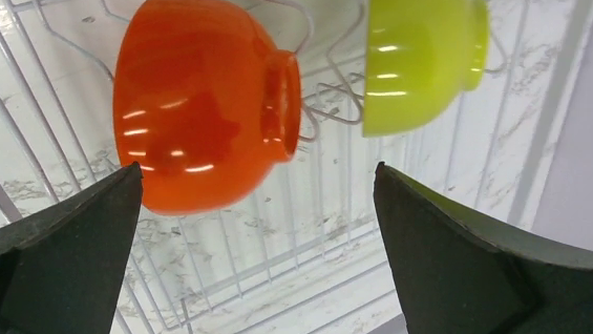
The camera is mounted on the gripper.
Would the lime green bowl at (427, 26) appear on the left or right if this photo were shown mirrored?
Answer:
Left
Would a gripper nudging the lime green bowl at (427, 26) straight to the image's closest side edge push it right or left?
Answer:
Right
